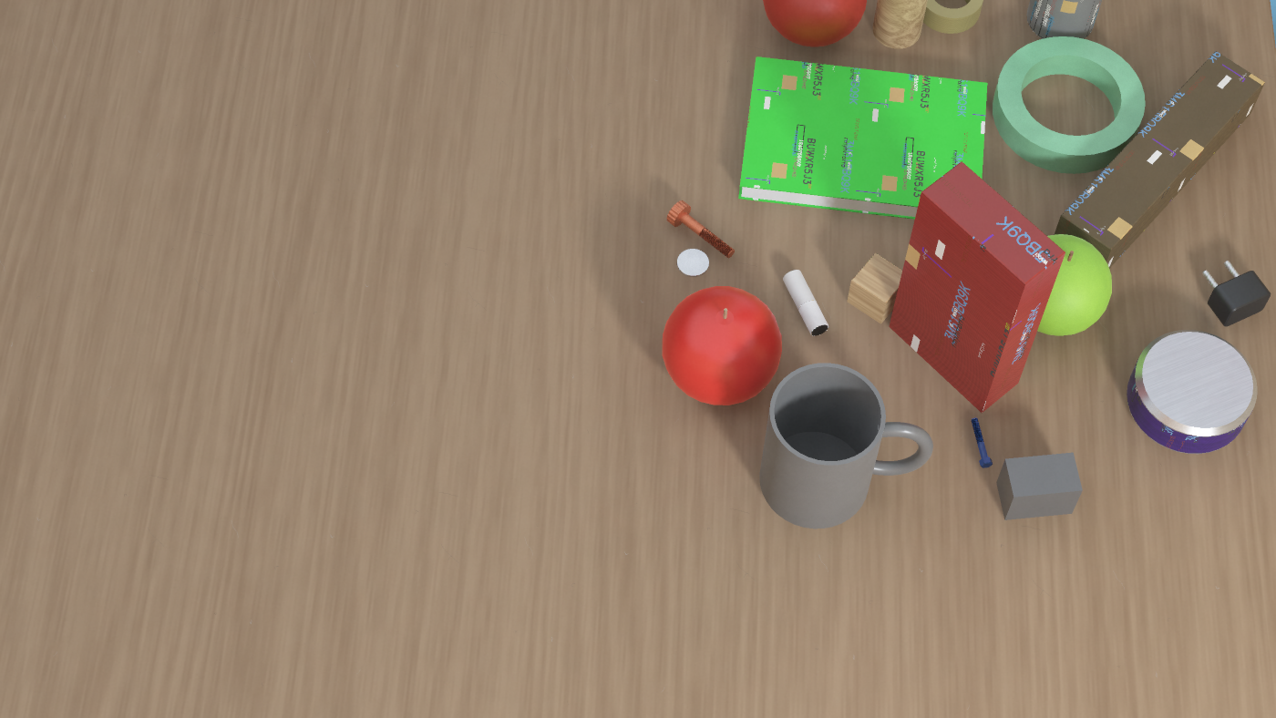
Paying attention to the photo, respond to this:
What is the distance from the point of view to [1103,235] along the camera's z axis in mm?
1519

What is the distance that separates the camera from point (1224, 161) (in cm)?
160.4

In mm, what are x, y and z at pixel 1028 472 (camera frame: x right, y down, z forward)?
(264, 77, 1429)

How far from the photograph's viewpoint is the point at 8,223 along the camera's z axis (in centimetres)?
155.6

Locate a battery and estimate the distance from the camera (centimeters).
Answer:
(806, 302), 151.8 centimeters

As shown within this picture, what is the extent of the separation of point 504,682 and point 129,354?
1.205ft

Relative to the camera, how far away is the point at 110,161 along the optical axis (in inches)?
62.39

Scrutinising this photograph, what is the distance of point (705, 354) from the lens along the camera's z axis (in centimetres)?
143.2

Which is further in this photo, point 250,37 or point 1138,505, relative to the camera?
point 250,37

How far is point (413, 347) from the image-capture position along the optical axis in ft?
4.95

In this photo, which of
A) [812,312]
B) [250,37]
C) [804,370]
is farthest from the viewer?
[250,37]

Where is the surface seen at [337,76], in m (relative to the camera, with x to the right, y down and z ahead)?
(-0.232, -0.218, 1.628)

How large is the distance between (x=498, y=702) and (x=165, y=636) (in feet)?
0.74

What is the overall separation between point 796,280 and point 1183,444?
0.968ft

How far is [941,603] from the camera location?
142.0 centimetres

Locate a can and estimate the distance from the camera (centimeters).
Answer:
(1191, 391), 146.4 centimeters

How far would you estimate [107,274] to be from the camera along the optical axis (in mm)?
1535

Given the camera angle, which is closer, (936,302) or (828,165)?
(936,302)

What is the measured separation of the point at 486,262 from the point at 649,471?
8.16 inches
